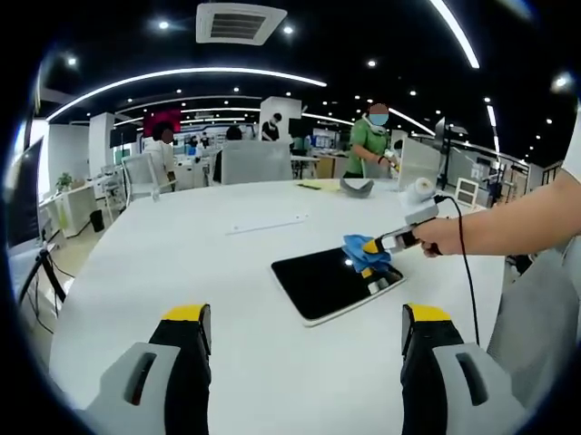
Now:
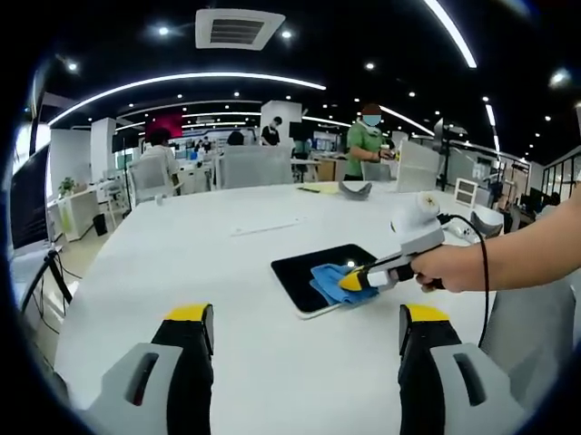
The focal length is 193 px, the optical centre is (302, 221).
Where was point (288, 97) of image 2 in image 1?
[288, 93]
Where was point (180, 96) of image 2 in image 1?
[179, 91]
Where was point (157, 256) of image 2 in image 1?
[152, 254]
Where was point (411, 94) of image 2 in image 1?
[412, 93]
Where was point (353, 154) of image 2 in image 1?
[355, 152]
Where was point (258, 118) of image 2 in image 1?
[257, 114]
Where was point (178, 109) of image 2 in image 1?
[177, 104]
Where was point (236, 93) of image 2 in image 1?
[236, 89]
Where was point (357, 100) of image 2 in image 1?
[357, 97]
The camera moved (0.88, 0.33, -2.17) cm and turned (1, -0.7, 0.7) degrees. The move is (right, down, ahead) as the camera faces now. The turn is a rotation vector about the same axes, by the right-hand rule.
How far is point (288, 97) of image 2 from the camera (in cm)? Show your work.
Same point in image 1: (288, 93)
Lens distortion: too large to triangulate
Depth ≈ 538.2 cm
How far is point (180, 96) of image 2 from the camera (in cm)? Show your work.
Same point in image 1: (179, 91)
Lens distortion: too large to triangulate
Depth ≈ 371.8 cm
